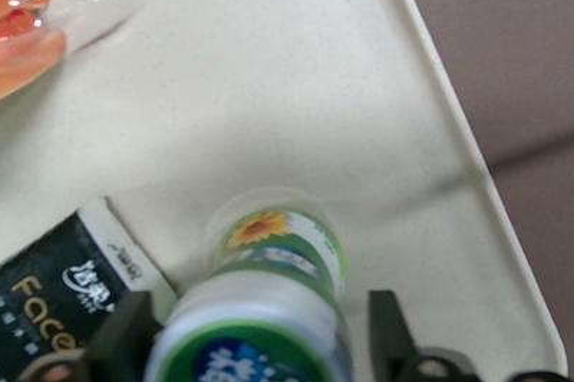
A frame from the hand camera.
Question: From the wrist camera view, how far is the cream tray @ (307,33) from the fingertips? Reply in plain English.
Answer: Distance is 0.100 m.

Question: how much do we translate the arm in the plane normal to the approach direction to target the green gum @ (253,379)
Reply in plain English.
Answer: 0.001 m to the left and 0.008 m down should do it.

